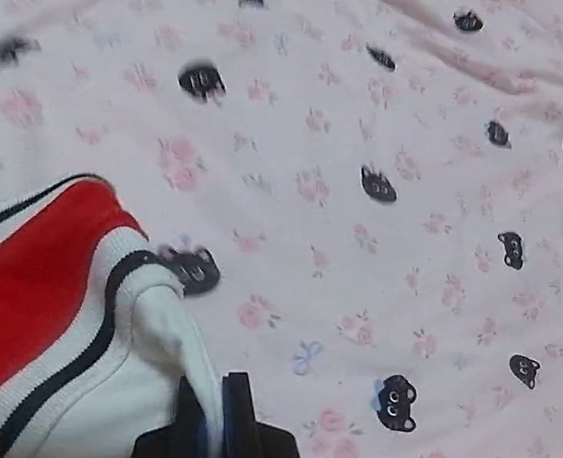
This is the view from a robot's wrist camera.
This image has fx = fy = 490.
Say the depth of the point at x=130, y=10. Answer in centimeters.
~31.4 cm

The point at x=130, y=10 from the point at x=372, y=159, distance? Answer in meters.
~0.203 m

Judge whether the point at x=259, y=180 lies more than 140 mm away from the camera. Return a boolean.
True

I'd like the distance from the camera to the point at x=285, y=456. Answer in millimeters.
~85 mm

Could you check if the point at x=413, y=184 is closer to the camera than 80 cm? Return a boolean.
True

